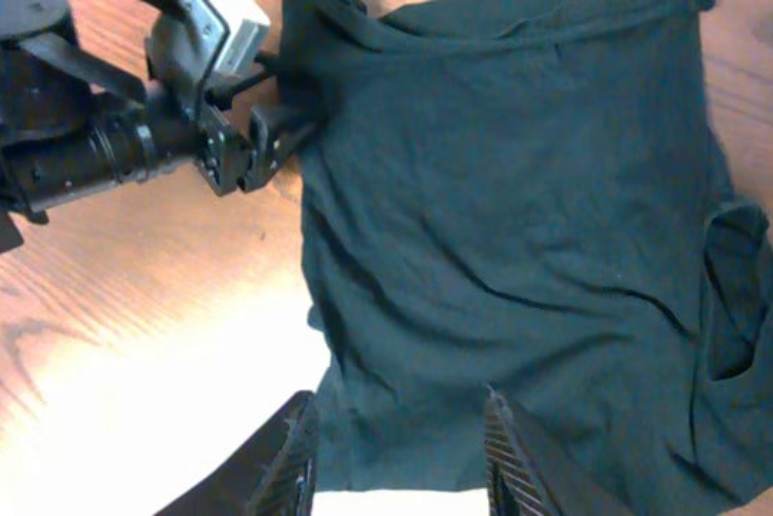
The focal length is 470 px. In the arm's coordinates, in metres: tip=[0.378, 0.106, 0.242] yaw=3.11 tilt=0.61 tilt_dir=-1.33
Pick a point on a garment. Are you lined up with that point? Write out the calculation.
Garment: pixel (538, 263)
Where the gripper would land if it went straight down: (464, 356)
Error right in the picture ≈ 0.054 m
Error up in the picture ≈ 0.067 m
Picture right, in the arm's axes = (cos(yaw), sin(yaw)) = (cos(3.11), sin(3.11)) = (-1.000, 0.032)
Picture up, in the arm's axes = (-sin(yaw), cos(yaw)) = (-0.032, -1.000)
Move = error right × picture right + error up × picture up = 0.054 × (-1.000, 0.032) + 0.067 × (-0.032, -1.000) = (-0.056, -0.065) m
Goal = tip + move = (0.378, 0.106) + (-0.056, -0.065) = (0.322, 0.041) m
Length of the move = √((-0.056)² + (-0.065)²) = 0.086 m
Lined up (within 0.02 m)? 0.086 ≥ 0.02, so no
